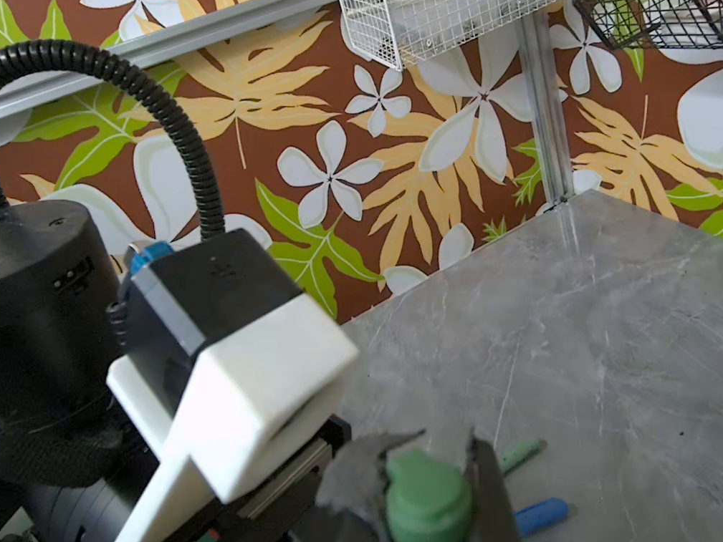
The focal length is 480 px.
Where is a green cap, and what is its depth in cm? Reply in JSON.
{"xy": [430, 492], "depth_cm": 7.1}
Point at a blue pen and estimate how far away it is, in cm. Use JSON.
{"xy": [544, 513], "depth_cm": 38.1}
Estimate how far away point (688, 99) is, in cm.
57.3
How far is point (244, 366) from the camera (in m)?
0.097
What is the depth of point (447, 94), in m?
0.736
